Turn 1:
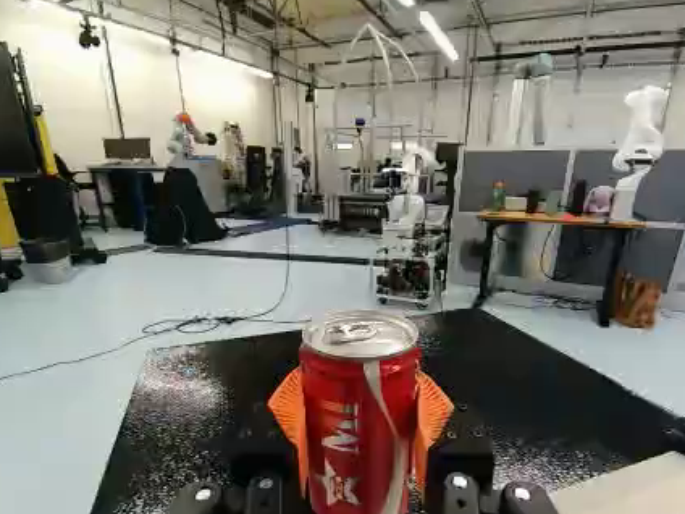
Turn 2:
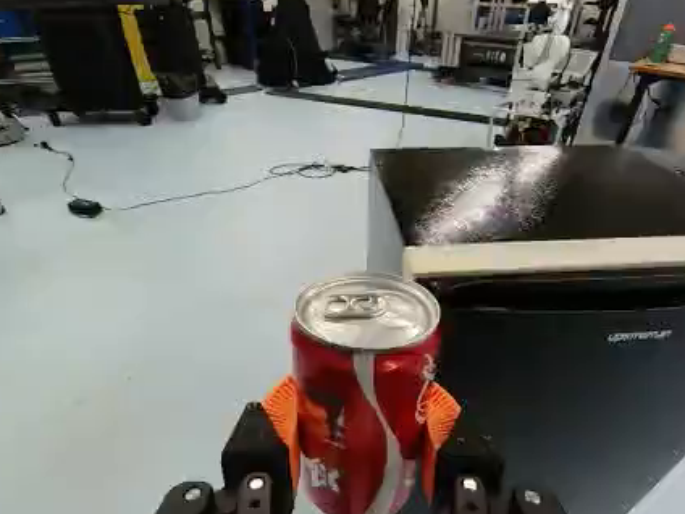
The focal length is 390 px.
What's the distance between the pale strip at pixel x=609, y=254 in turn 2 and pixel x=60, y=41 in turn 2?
4.59m.
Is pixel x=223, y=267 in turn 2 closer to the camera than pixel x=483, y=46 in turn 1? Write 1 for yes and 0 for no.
1
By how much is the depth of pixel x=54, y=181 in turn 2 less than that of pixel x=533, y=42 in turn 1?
4.86m.
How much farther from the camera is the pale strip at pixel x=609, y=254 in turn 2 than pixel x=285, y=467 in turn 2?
0.27m.
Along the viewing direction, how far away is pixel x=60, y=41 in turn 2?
3.71m.
